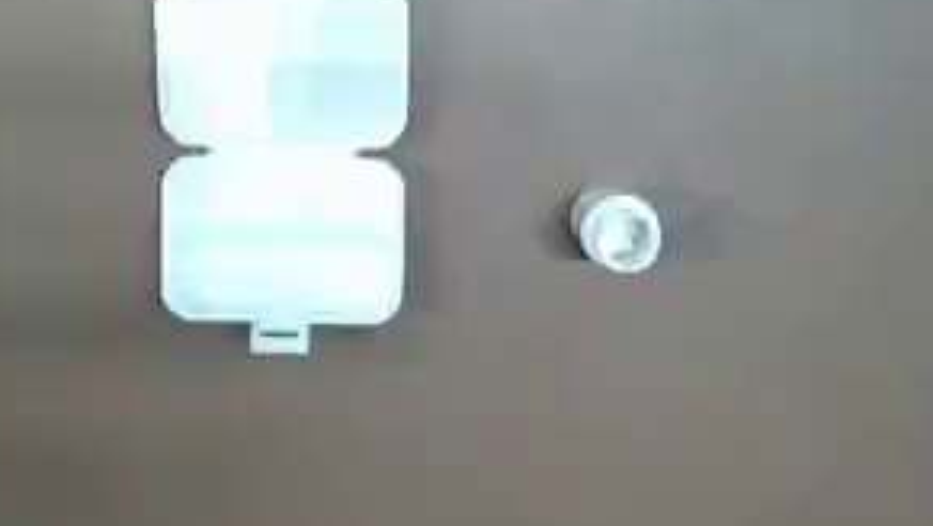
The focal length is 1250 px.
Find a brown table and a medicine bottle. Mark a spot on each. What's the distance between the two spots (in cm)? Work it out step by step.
Brown table: pixel (357, 505), depth ≈ 61.7 cm
Medicine bottle: pixel (617, 232), depth ≈ 53.5 cm
Difference in the image plane ≈ 17.0 cm
Depth difference = 61.7 - 53.5 = 8.2 cm
Straight-line distance = sqrt(difference in the image plane^2 + depth difference^2) = sqrt(17.0^2 + 8.2^2) = 18.9 cm
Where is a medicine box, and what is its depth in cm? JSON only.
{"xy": [283, 152], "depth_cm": 55.6}
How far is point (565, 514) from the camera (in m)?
0.616
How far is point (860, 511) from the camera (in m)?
0.610
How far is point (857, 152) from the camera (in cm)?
56.2
